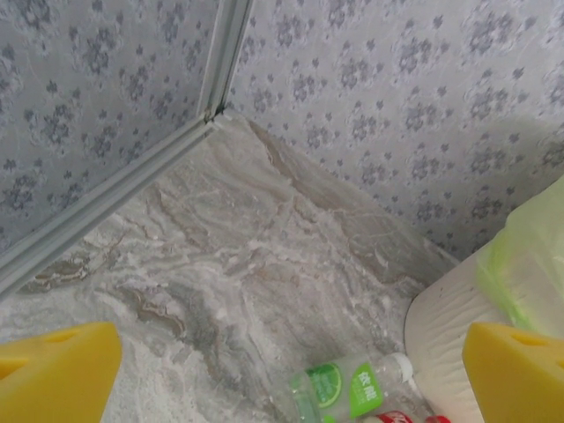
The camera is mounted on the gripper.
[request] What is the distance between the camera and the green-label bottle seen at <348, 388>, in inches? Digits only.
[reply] 13.5
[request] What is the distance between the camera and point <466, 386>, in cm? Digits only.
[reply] 36.8
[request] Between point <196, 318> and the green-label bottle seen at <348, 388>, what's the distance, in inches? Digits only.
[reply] 7.0
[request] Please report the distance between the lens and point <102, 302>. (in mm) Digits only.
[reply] 362
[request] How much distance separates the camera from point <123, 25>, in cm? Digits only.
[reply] 35.6
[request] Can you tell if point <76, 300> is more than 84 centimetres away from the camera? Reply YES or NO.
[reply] NO
